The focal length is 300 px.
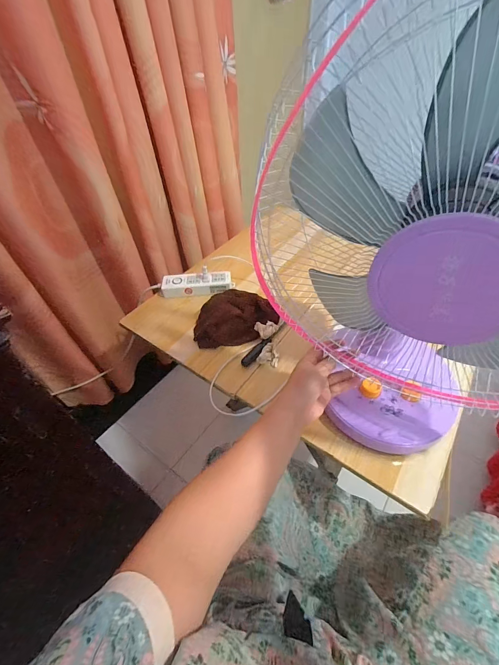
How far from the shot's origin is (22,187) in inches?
26.73

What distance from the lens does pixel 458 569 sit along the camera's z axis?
1.395 feet

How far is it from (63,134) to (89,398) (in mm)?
783

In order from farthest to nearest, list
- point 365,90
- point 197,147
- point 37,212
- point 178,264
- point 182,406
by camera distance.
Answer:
point 182,406 > point 178,264 > point 197,147 > point 37,212 > point 365,90

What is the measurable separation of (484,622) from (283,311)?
462 millimetres

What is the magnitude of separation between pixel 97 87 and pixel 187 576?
35.42 inches

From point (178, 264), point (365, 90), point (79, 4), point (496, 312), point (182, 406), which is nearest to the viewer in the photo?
point (496, 312)

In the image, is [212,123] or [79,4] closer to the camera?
[79,4]

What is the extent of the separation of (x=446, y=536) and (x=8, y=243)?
3.299 feet

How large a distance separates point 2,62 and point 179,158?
1.307ft

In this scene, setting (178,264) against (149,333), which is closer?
(149,333)

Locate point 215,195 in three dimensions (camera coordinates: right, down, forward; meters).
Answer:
(-0.113, -0.455, 1.010)

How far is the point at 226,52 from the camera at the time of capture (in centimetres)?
100.3

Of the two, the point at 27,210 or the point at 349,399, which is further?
the point at 27,210

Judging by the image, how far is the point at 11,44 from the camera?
581 mm

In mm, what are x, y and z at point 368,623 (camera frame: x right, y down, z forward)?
(167, 410, 429)

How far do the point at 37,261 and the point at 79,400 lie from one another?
0.494 m

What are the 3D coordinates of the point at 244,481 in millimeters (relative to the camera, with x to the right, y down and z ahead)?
(-6, 167, 342)

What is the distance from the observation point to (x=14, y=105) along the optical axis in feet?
2.105

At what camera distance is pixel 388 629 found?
1.343 ft

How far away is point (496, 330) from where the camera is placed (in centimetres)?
24.7

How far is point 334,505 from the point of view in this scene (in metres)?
0.673

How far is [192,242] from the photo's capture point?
40.46 inches
